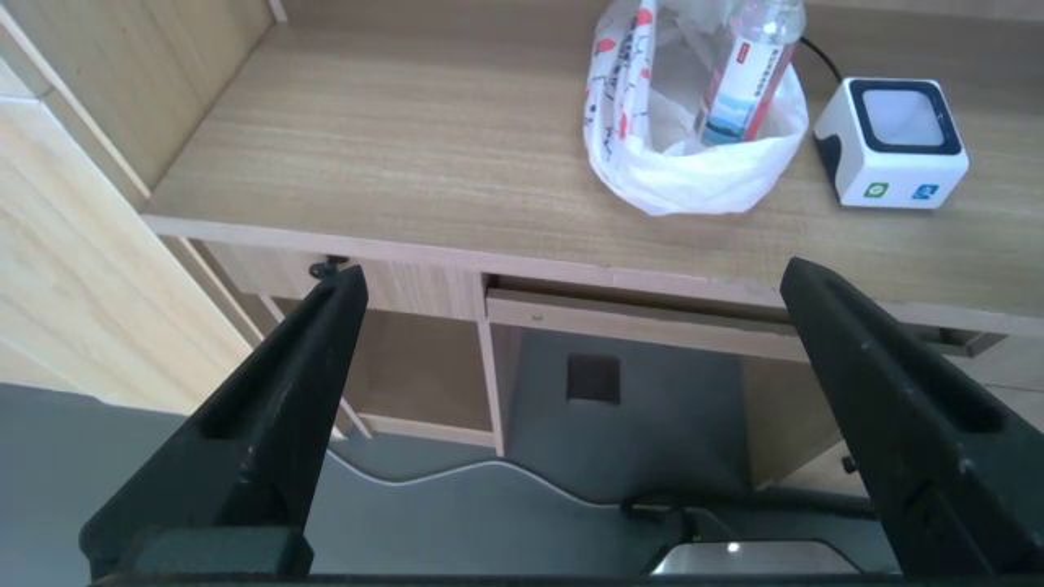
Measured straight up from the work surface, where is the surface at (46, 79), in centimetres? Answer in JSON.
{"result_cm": 11.3}

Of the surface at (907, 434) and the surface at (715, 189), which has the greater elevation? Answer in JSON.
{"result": "surface at (907, 434)"}

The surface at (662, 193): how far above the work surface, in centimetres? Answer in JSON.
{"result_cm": 4.6}

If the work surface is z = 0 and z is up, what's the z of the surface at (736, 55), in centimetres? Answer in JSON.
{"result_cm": 13.0}

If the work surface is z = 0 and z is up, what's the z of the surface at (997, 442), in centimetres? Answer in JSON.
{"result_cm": 29.6}

